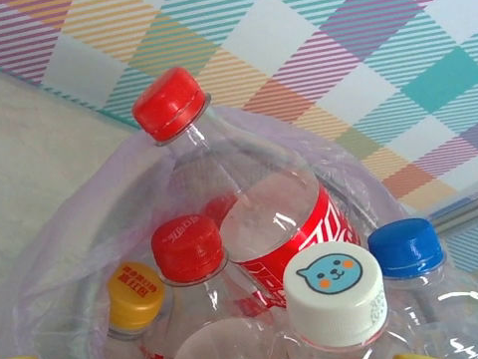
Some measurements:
Operator: Which is nearest the camera out of the bottle @ x=457, y=321 and the white cap @ x=333, y=281?
A) the white cap B) the bottle
Robot: A) the white cap
Operator: How far should the jaws open to grab the white cap @ x=333, y=281? [centimetres]
Robot: 3 centimeters.
